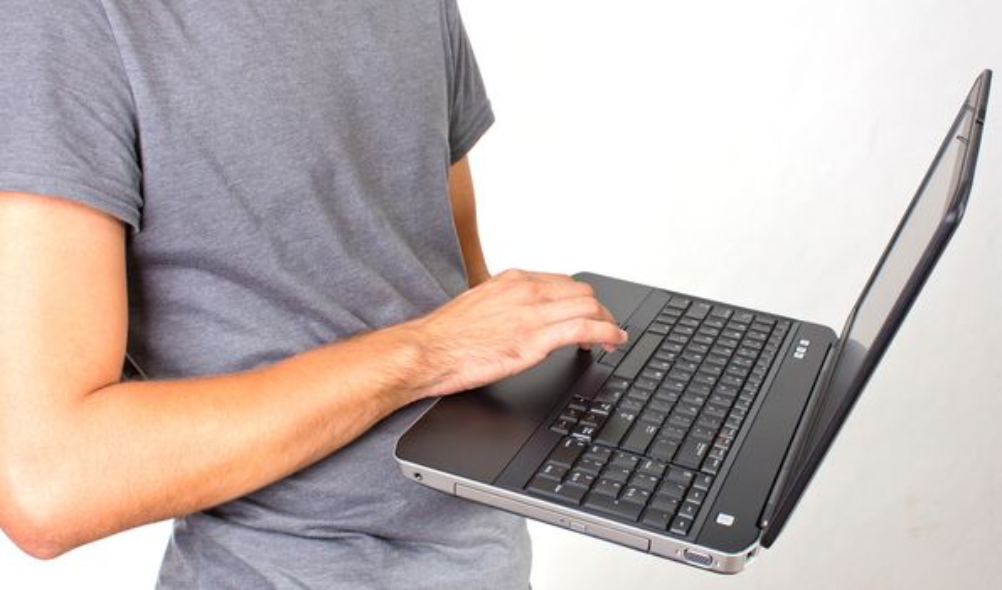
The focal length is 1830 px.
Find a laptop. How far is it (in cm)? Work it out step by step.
Pixel: (689, 400)
Opposite edges: (442, 491), (967, 198)
Size in the image = √((967 - 442)² + (491 - 198)²) = 601 px
Physical size ≈ 43.5 cm
Depth = focal length × physical size / size in the image = 1830 × 43.5 / 601 = 132.5 cm
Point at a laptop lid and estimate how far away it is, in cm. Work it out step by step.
Pixel: (886, 300)
Opposite edges: (762, 543), (991, 75)
Size in the image = √((991 - 762)² + (543 - 75)²) = 521 px
Physical size ≈ 36.6 cm
Depth = focal length × physical size / size in the image = 1830 × 36.6 / 521 = 128.6 cm
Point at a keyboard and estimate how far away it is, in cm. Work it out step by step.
Pixel: (660, 417)
Opposite edges: (583, 508), (755, 316)
Size in the image = √((755 - 583)² + (508 - 316)²) = 258 px
Physical size ≈ 19.0 cm
Depth = focal length × physical size / size in the image = 1830 × 19.0 / 258 = 134.8 cm
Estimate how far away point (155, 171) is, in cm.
123.4
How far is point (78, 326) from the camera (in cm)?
116.4
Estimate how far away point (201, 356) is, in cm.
130.3
